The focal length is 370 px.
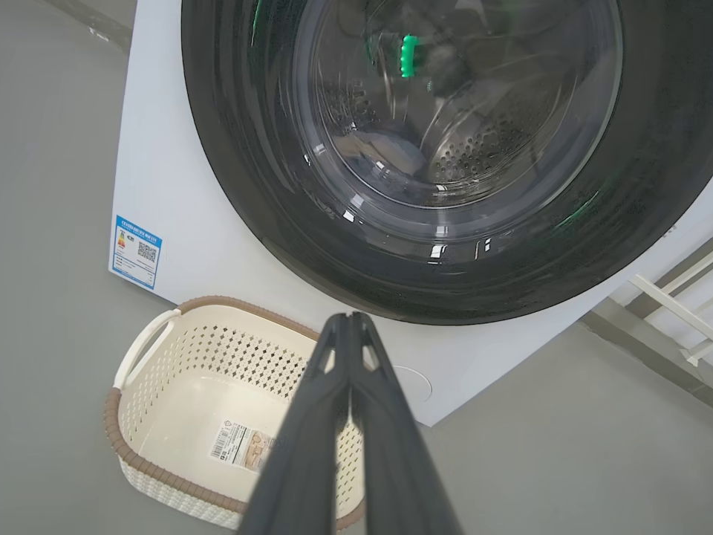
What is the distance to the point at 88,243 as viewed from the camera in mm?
562

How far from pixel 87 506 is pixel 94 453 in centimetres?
5.1

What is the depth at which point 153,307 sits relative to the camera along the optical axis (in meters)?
0.54

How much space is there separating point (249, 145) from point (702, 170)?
39.4 cm

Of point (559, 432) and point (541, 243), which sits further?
point (559, 432)

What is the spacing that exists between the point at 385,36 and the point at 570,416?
916 millimetres

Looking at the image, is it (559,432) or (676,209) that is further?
(559,432)

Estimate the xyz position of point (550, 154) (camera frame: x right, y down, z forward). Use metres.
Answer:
(0.191, -0.111, 0.352)

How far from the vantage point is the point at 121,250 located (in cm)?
50.4

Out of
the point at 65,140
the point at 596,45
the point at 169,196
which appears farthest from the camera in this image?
the point at 65,140

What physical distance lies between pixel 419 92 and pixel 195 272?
36.7 centimetres

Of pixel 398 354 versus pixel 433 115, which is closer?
pixel 433 115

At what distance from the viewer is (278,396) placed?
534 millimetres

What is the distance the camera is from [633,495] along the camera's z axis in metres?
0.76

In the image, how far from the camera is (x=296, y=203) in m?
0.38

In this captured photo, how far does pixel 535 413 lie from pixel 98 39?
146.7 cm

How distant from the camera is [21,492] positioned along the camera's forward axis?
1.096 ft

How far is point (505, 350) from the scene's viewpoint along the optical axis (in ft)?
1.59

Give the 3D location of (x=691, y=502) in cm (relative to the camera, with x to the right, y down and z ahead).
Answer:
(82.5, 58.0, 84.9)

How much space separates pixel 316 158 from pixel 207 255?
208 millimetres

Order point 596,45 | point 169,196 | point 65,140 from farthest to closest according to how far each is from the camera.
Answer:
point 65,140
point 169,196
point 596,45

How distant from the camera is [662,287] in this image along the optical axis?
4.400ft

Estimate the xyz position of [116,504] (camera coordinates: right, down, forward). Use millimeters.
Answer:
(-247, 244, 365)
